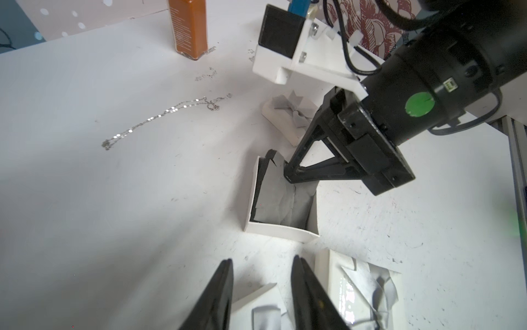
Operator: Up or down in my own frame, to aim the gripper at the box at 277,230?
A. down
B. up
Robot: A
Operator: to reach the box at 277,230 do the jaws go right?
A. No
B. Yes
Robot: B
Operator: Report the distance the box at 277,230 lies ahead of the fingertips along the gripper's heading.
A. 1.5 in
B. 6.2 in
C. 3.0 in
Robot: C
